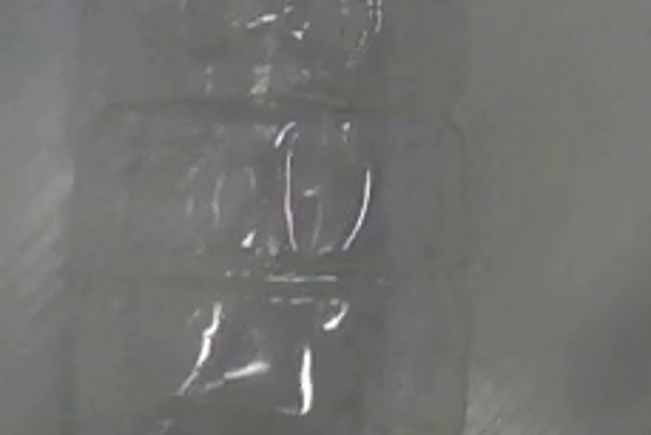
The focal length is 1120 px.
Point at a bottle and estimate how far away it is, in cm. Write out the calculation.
Pixel: (271, 234)
Edges: (75, 203), (464, 206)
Size in pixels = √((464 - 75)² + (206 - 203)²) = 389 px
Physical size ≈ 7.6 cm
Distance from the camera = focal length · physical size / size in pixels = 1120 · 7.6 / 389 = 21.9 cm
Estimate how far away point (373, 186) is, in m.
0.218
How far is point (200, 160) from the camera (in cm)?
21.1
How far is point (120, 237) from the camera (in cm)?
20.7
